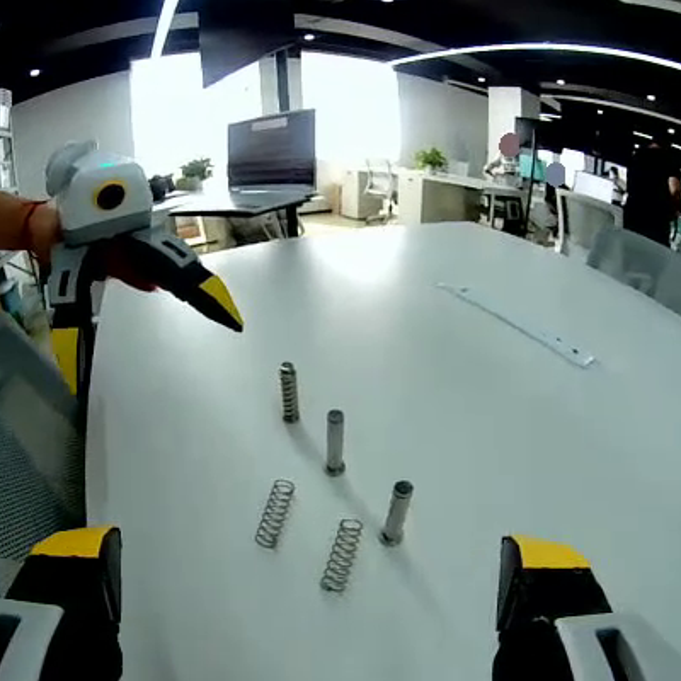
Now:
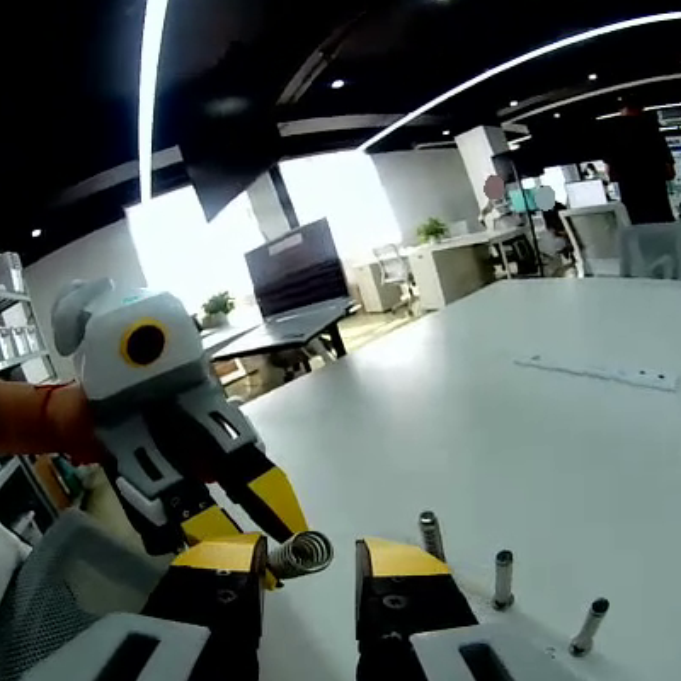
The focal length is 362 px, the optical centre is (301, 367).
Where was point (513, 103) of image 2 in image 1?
[560, 81]
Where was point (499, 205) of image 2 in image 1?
[507, 162]
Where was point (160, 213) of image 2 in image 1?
[164, 71]
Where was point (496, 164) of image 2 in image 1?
[517, 125]
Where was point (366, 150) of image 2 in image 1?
[395, 66]
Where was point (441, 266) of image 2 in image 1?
[428, 195]
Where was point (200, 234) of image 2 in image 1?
[194, 97]
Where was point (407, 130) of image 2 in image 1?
[443, 63]
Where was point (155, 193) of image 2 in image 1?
[166, 52]
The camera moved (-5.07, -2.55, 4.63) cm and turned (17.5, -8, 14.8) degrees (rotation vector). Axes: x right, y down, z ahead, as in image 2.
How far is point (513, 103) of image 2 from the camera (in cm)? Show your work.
Match in image 1: (560, 81)
Lens distortion: too large to triangulate
Depth ≈ 384.8 cm
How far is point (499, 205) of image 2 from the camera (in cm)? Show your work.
Match in image 1: (507, 162)
Lens distortion: too large to triangulate
Depth ≈ 358.2 cm
